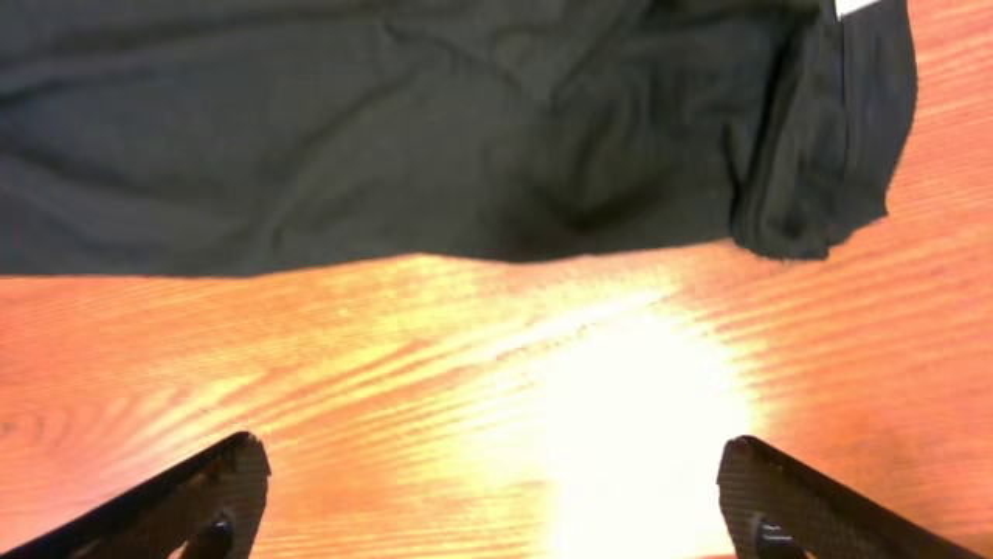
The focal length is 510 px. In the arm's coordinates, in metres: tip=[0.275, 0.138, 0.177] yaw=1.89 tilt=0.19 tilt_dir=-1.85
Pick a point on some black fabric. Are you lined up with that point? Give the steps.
Black fabric: at (245, 137)
Going straight down, the gripper lands at: (546, 237)
Error right in the image ≈ -0.170 m
Error up in the image ≈ 0.049 m
Image right, in the arm's axes = (cos(yaw), sin(yaw)) = (cos(1.89), sin(1.89)) = (-0.314, 0.949)
Image up, in the arm's axes = (-sin(yaw), cos(yaw)) = (-0.949, -0.314)
Move = error right × image right + error up × image up = -0.170 × (-0.314, 0.949) + 0.049 × (-0.949, -0.314) = (0.007, -0.177) m
Goal = tip + move = (0.275, 0.138) + (0.007, -0.177) = (0.282, -0.039) m
Distance to move = √(0.007² + (-0.177)²) = 0.177 m
Lined up (within 0.02 m)? 0.177 ≥ 0.02, so no
